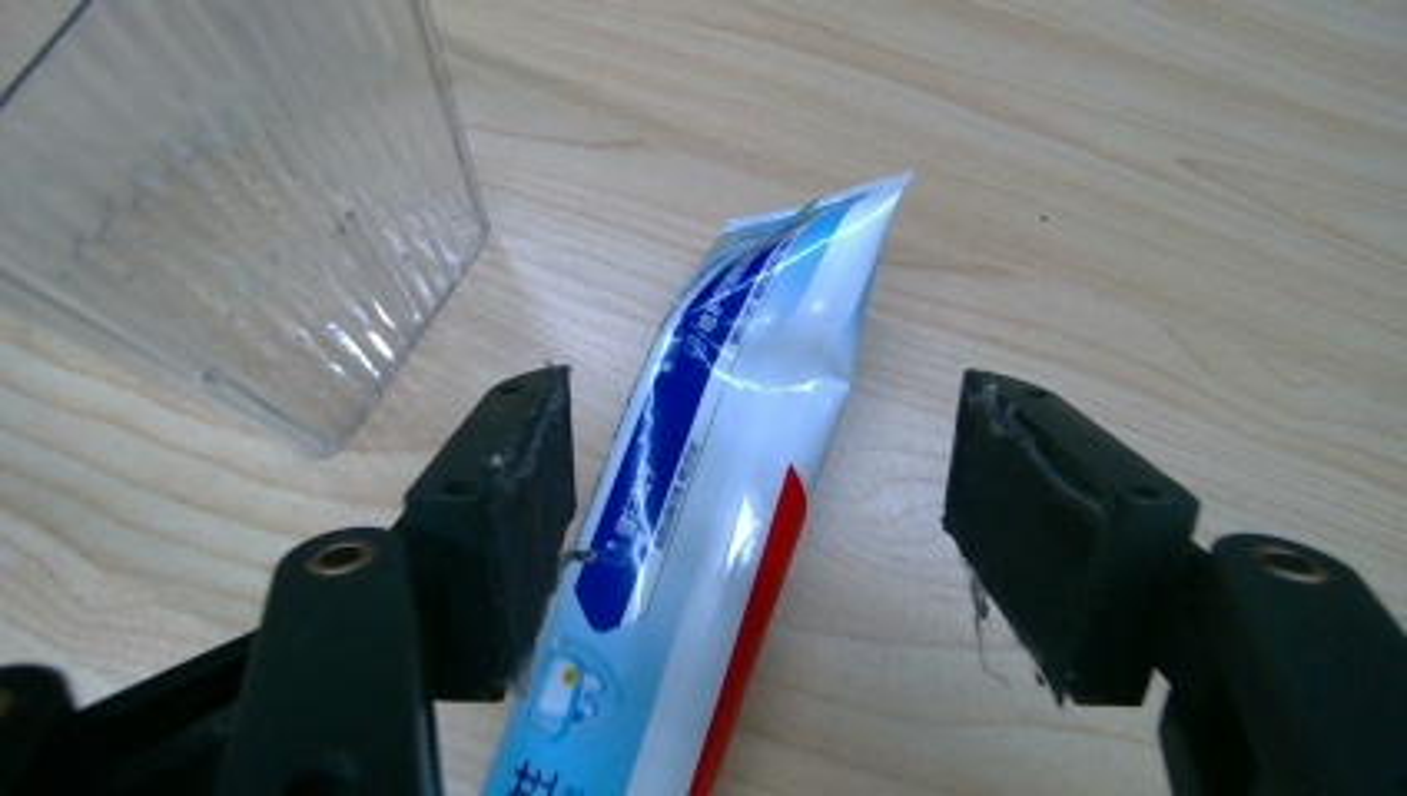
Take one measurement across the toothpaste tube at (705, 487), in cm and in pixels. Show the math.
Physical size: about 4.2 cm
Edges: (611, 453), (801, 523)
Size in pixels = sqrt((801 - 611)^2 + (523 - 453)^2) = 202 px
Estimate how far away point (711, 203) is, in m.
0.208
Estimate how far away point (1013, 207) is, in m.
0.211
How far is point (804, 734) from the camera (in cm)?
15.6
